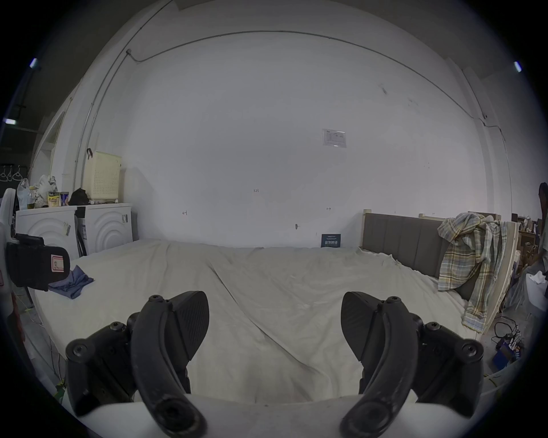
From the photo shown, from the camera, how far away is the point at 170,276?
61.5 cm

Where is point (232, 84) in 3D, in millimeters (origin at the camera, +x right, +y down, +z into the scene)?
(-414, -1333, 1214)

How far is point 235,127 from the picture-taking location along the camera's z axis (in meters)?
1.257

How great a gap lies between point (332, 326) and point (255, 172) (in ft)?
3.885

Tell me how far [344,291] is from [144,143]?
83.13 inches

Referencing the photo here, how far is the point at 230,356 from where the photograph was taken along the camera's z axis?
280 mm

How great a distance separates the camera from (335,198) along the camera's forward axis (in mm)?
1310

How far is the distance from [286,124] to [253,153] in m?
0.387

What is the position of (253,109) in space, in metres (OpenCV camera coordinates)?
(-0.189, -0.994, 1.242)

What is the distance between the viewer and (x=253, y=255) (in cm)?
103.2

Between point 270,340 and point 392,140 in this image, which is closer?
point 270,340

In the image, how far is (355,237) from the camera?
133.0 cm

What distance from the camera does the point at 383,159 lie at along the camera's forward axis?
1.282 metres

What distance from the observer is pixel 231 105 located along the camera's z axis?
1236 mm

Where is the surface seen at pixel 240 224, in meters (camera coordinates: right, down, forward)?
(-0.276, 0.042, 1.317)

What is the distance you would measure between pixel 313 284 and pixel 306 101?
59.26 inches

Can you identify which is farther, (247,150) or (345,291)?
(247,150)

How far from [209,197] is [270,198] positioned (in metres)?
0.525

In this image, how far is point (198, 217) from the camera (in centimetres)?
131.1

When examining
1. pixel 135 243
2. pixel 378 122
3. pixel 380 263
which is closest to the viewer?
pixel 380 263

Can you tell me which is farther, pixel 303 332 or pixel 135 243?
pixel 135 243

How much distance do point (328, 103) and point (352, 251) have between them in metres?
1.348

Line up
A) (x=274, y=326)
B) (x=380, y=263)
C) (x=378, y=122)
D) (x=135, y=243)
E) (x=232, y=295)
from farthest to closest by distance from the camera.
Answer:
(x=378, y=122) → (x=135, y=243) → (x=380, y=263) → (x=232, y=295) → (x=274, y=326)
